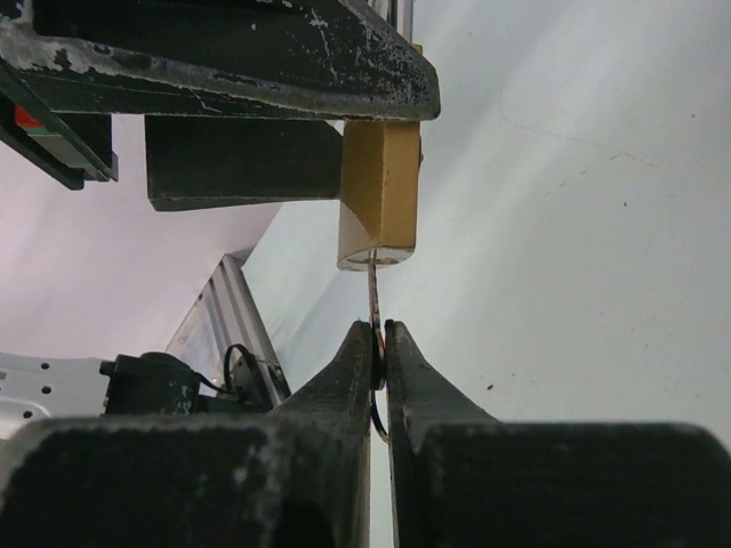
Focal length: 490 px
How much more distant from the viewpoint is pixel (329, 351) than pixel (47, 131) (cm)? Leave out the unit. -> 32.6
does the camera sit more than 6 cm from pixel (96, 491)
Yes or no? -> no
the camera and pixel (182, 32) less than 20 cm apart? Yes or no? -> yes
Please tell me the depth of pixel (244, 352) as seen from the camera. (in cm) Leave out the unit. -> 48.6
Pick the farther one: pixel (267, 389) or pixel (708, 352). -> pixel (267, 389)
